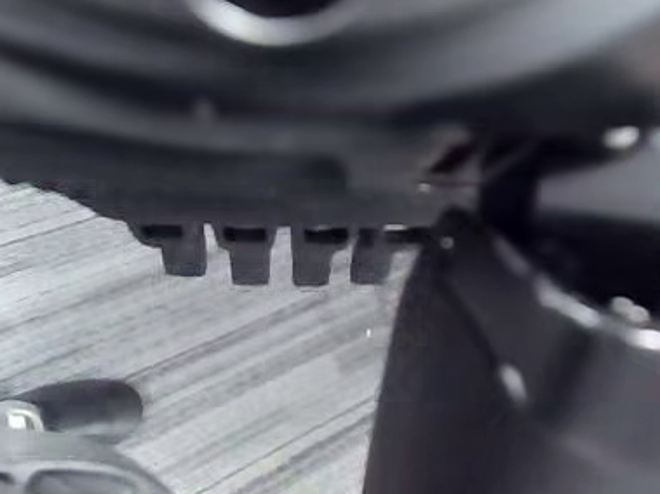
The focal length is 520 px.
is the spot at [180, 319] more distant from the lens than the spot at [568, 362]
yes

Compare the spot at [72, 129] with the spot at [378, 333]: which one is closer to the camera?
The spot at [72, 129], it seems.

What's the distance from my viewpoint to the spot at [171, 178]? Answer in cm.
Close to 6.6cm.

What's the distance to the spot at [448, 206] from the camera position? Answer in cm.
It's 7.2cm away.

